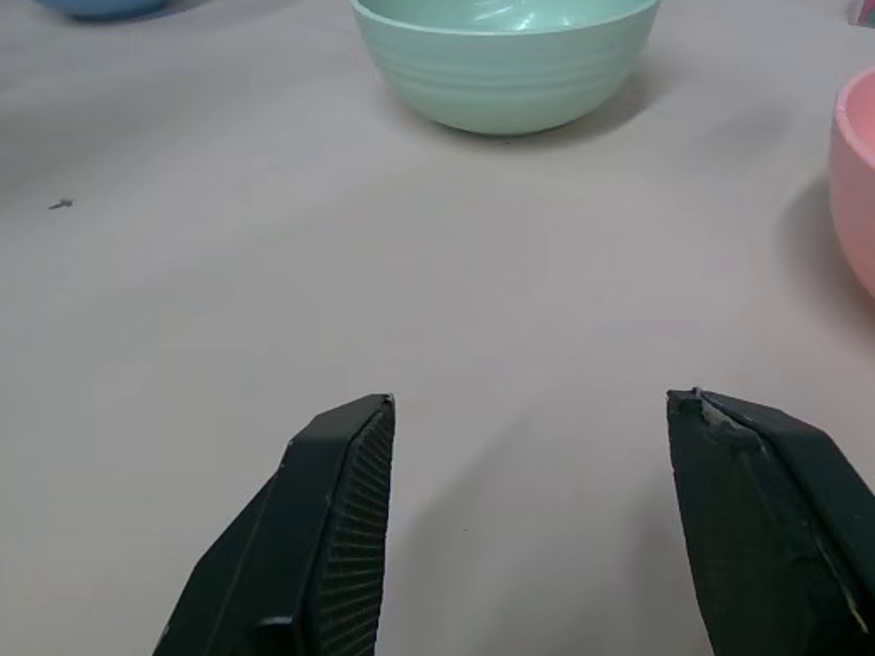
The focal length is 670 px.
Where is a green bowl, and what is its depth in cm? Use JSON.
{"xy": [461, 36], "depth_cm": 23.3}
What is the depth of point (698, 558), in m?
0.087
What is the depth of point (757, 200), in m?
0.256
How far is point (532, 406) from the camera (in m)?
0.183
